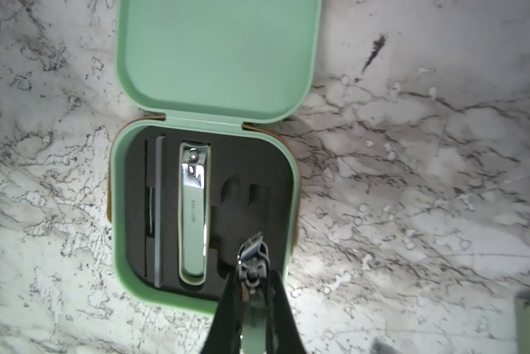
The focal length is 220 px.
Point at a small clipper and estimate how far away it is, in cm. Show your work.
Position in the image: (193, 152)
Edges: (192, 285), (195, 143)
Span in pixels = sqrt((195 - 192)^2 + (285 - 143)^2) = 142 px
Actual span ≈ 8.4 cm
Depth = focal length * actual span / span in pixels = 220 * 8.4 / 142 = 13.0 cm
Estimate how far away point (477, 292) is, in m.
0.132
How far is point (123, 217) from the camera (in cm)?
13.6
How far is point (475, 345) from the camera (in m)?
0.137
